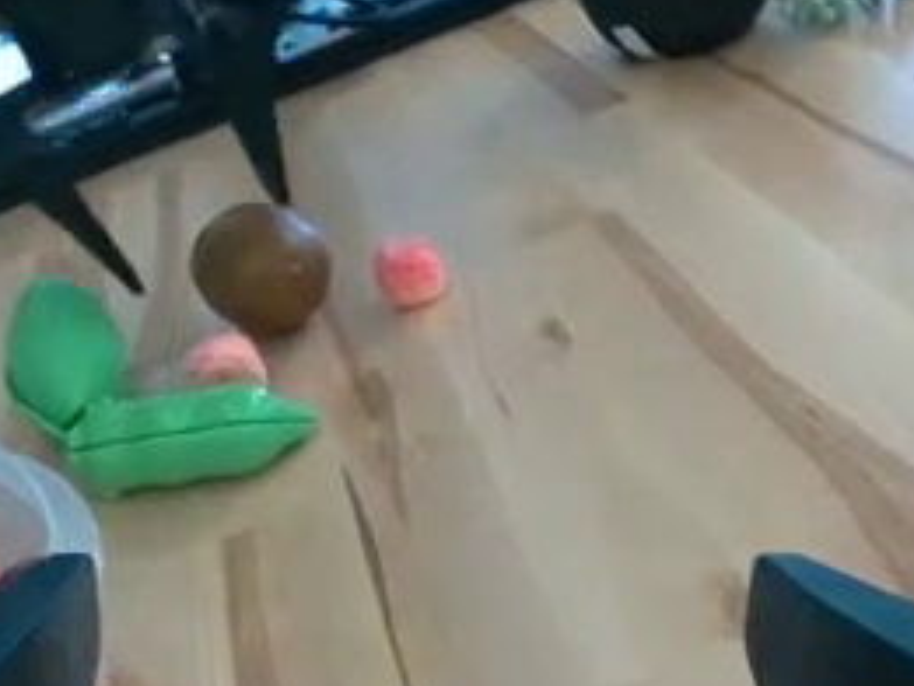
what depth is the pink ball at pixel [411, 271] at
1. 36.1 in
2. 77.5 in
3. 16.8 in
3. 16.8 in
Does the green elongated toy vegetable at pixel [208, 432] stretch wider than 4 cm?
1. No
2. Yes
1. No
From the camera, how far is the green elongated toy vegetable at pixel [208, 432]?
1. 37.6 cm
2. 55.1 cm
1. 37.6 cm
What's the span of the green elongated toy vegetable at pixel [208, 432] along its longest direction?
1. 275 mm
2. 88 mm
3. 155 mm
2. 88 mm
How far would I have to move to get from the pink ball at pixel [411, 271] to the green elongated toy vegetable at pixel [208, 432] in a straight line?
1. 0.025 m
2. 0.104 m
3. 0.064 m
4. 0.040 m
2. 0.104 m
